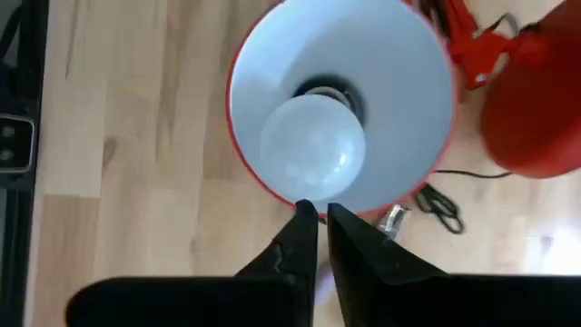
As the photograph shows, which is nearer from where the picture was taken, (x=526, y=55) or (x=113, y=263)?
(x=526, y=55)

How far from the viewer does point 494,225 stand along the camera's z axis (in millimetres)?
314

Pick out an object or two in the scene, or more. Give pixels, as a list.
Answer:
- white lightbulb (313, 150)

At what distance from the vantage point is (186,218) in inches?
10.66

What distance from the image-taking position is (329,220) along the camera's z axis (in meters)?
0.096

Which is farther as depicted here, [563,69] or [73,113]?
[73,113]

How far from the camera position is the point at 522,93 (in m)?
0.256

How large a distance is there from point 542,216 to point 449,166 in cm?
12.6

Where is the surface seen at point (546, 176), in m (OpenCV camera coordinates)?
(0.202, 0.009, 0.234)

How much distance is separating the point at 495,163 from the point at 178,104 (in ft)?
1.072

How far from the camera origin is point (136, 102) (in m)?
0.262

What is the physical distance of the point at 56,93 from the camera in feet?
0.830

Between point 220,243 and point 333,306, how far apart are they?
0.128m

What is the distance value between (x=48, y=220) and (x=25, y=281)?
0.183 feet

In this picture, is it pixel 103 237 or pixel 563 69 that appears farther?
pixel 103 237

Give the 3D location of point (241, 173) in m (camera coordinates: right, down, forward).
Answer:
(-0.051, 0.007, 0.276)

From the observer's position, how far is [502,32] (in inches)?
12.12

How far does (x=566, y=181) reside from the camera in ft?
1.064
